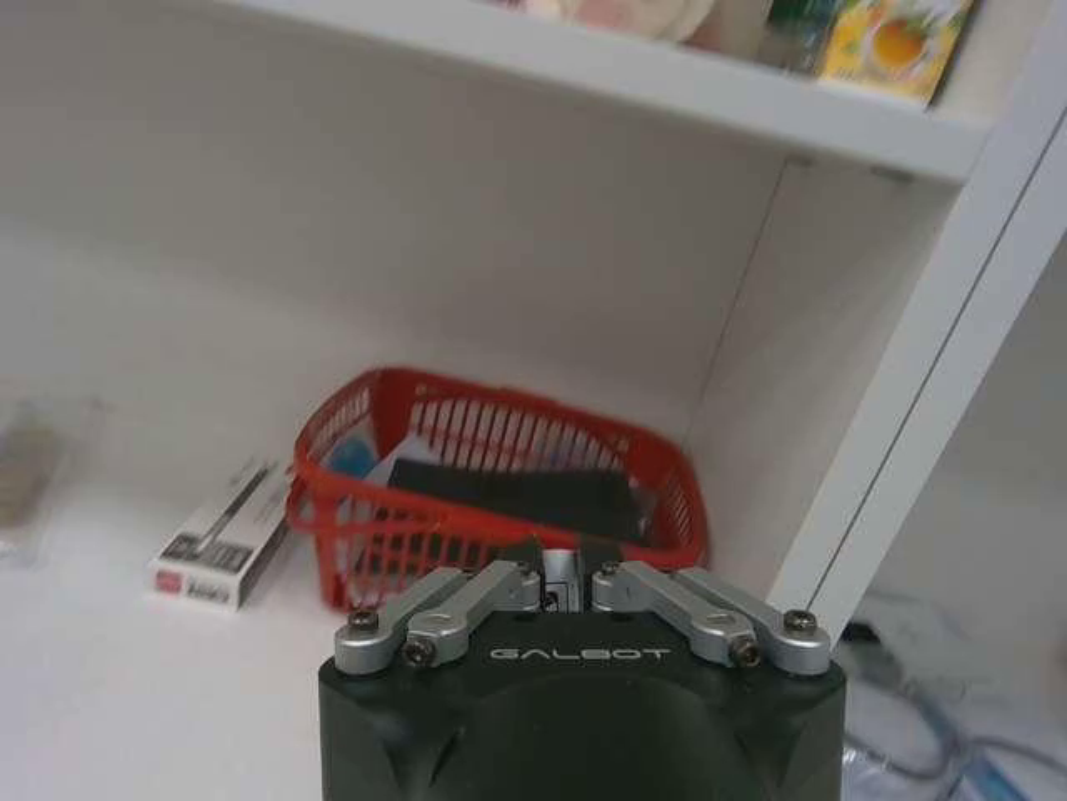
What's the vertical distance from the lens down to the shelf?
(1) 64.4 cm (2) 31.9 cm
2
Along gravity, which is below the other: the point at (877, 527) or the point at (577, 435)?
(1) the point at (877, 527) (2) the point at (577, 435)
2
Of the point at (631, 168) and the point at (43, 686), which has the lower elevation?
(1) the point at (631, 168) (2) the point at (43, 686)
2
